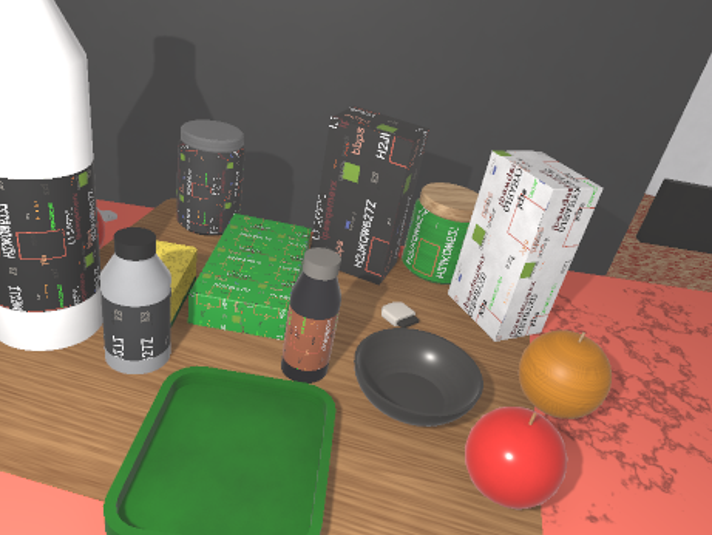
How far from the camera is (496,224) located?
1.999 ft

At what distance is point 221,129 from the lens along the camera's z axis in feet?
2.254

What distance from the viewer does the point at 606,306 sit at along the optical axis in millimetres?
740

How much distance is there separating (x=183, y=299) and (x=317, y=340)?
165 millimetres

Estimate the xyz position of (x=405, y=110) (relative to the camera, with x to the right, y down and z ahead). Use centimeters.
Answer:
(8.7, -27.3, 102.8)

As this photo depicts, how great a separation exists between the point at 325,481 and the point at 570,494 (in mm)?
205

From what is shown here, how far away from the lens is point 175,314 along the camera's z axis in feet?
1.846

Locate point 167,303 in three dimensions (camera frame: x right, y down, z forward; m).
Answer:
(-0.153, 0.030, 0.482)

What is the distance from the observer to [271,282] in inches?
23.02

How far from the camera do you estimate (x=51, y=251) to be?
0.459m

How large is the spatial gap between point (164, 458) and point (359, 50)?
0.757m

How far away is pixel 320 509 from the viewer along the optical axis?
392 millimetres

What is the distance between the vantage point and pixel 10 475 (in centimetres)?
39.4

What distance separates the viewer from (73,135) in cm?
43.3

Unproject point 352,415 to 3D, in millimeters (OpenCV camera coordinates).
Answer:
(-2, 126, 496)

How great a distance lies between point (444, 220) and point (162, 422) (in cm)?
37.5

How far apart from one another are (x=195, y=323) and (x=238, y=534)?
232 millimetres

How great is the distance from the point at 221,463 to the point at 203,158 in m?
0.357
